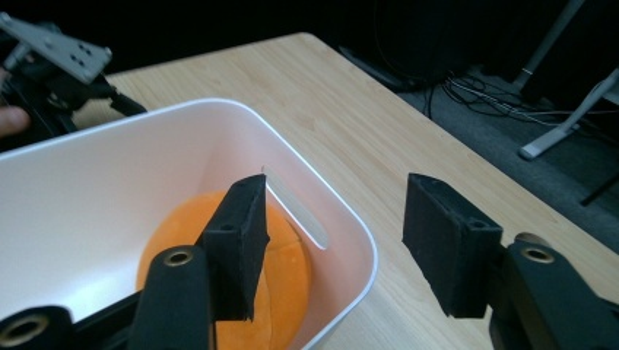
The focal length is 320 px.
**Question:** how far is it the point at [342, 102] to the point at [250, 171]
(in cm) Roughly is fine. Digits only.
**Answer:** 28

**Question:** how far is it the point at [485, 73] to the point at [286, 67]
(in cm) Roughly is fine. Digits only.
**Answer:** 181

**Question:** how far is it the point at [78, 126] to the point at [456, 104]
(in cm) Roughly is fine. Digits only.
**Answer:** 169

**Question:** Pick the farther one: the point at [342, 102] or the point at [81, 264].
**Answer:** point at [342, 102]

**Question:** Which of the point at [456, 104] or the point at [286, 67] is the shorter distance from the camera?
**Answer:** point at [286, 67]

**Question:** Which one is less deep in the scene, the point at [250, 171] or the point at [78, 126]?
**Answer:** point at [250, 171]

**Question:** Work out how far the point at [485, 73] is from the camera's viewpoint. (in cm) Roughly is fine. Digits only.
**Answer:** 192

